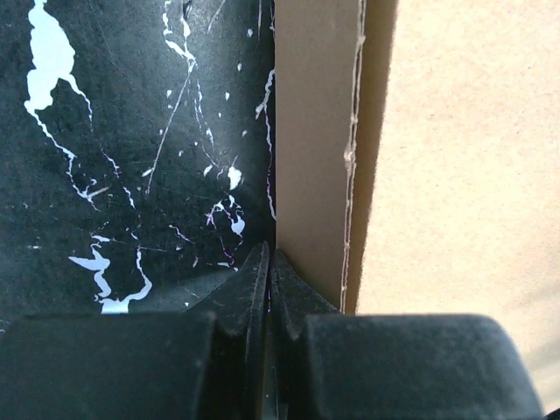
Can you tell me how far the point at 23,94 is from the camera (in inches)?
3.89

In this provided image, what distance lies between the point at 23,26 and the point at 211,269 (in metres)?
0.103

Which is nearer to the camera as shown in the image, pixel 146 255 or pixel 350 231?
pixel 350 231

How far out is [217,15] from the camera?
108mm

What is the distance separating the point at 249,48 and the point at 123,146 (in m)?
0.054

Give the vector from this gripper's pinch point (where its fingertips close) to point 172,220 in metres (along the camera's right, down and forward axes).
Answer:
(-0.037, -0.016, -0.016)

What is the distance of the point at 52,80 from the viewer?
10.0cm

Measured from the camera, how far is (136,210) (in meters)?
0.126

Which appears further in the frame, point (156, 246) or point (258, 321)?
point (156, 246)

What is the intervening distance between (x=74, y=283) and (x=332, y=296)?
0.318 ft

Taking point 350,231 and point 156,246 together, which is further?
point 156,246

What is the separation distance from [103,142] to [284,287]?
75 mm

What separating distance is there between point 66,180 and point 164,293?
60 millimetres

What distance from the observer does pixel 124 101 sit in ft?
0.358

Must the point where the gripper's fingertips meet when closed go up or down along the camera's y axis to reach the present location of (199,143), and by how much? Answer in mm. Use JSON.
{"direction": "up", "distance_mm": 44}

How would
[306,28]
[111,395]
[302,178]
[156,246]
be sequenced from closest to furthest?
[111,395] < [306,28] < [302,178] < [156,246]

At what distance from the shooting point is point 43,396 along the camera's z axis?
29mm

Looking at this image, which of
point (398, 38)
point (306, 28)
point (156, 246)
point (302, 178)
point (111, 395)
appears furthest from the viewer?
point (156, 246)

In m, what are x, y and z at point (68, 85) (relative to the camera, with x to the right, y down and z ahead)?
(-0.062, -0.038, 0.102)

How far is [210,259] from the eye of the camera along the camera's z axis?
0.482ft

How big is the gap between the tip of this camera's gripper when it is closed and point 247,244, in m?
0.011

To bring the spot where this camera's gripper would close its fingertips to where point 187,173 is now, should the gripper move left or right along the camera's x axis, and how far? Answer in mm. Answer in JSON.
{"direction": "left", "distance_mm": 30}

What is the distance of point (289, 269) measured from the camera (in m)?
0.114

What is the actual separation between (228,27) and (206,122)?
32 mm

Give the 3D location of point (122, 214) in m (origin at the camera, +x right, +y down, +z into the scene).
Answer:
(-0.055, 0.001, 0.125)

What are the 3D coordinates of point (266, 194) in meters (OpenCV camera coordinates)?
(-0.003, -0.007, 0.144)

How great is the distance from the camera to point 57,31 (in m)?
0.095
